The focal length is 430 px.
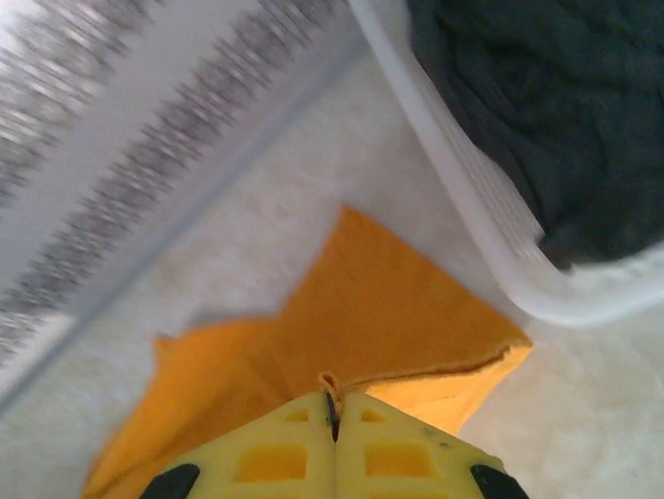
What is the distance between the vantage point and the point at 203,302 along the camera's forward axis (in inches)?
19.73

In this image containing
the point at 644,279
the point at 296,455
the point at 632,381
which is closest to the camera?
the point at 296,455

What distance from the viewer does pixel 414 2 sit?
1.022 feet

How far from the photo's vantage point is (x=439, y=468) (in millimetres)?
63

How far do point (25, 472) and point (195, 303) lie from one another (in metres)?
0.41

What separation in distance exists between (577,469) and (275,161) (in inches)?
15.49

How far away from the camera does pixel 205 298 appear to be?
0.50m

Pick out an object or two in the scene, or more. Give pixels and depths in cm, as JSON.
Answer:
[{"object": "charcoal-grey t-shirt", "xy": [542, 108], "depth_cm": 30.2}]

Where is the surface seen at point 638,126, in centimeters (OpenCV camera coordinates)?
(20.0, -8.0, 27.9)

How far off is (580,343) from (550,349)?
0.02 meters

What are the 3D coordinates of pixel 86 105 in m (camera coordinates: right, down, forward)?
(-0.232, -0.135, 0.406)

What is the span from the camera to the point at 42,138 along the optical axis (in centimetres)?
41.2

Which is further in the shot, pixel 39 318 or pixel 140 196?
pixel 39 318

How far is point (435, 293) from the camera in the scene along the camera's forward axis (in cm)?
34.2

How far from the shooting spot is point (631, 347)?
27.5 centimetres

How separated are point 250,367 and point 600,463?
29.5cm

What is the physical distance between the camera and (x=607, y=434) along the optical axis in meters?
0.27
